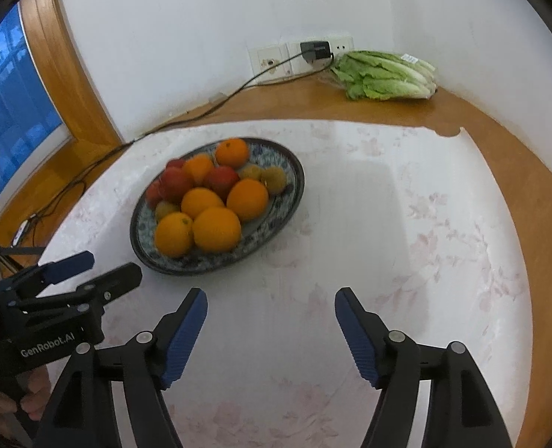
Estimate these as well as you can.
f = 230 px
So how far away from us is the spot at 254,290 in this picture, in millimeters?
157mm or so.
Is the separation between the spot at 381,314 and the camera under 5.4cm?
No.
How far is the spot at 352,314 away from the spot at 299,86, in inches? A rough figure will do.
It's about 18in.
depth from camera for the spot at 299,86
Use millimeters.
413mm, roughly.
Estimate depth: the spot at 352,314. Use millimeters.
It's roughly 91mm from the lens.
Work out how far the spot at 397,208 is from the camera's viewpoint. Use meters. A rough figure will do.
The depth is 0.18m.
